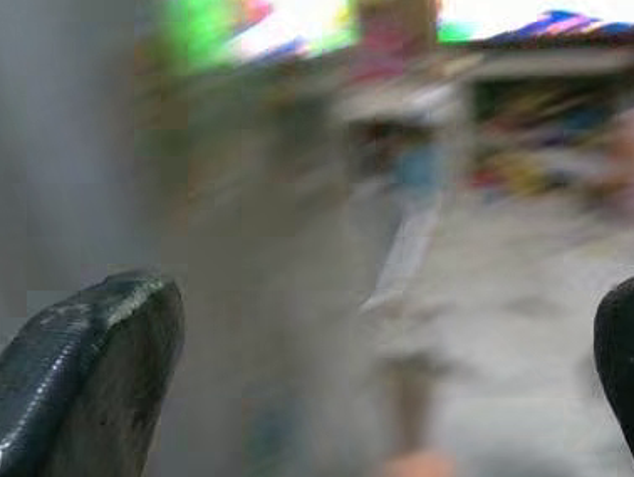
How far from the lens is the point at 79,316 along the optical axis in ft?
0.249

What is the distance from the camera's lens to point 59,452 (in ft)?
0.207

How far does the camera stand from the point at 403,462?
3.108 ft

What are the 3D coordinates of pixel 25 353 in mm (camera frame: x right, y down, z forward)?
(-29, 12, 70)

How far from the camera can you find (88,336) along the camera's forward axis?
7.2cm

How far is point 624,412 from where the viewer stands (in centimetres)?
9.0

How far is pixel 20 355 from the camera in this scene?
0.070 meters

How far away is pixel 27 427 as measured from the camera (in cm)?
6.2

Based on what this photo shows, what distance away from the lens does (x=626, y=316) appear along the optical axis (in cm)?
9.0

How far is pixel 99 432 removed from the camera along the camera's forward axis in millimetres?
71
